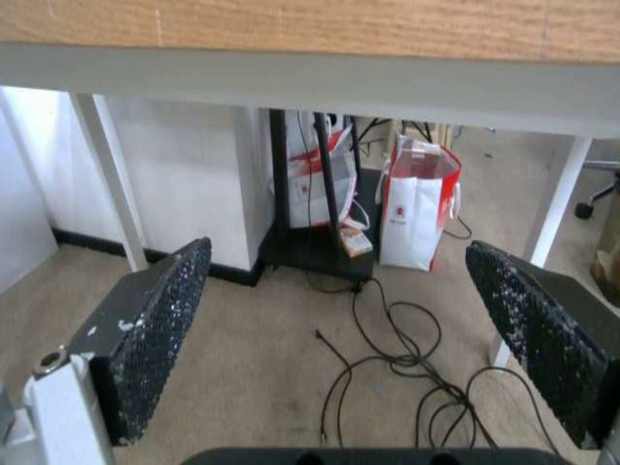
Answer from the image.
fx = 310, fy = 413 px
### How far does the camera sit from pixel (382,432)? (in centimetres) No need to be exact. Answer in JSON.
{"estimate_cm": 76}

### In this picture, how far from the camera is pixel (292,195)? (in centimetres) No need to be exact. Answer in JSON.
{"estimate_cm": 111}

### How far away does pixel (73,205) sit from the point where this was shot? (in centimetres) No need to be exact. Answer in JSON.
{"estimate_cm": 120}

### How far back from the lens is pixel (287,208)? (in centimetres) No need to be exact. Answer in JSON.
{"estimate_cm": 112}

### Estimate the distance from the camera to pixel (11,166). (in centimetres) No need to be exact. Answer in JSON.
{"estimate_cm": 110}

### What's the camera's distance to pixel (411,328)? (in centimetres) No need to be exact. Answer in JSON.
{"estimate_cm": 99}

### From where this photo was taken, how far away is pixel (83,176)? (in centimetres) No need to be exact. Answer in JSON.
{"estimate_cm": 113}

